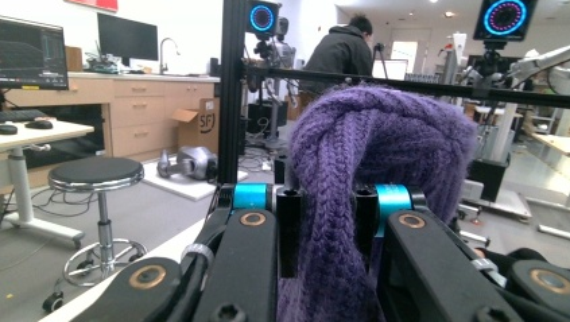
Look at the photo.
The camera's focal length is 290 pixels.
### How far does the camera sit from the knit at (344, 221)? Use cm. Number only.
7.9

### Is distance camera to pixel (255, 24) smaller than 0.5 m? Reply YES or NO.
NO

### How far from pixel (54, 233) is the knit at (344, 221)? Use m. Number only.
1.933

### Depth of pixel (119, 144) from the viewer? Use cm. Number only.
260.6

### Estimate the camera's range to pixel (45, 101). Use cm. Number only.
200.9

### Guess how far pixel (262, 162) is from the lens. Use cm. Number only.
325.0

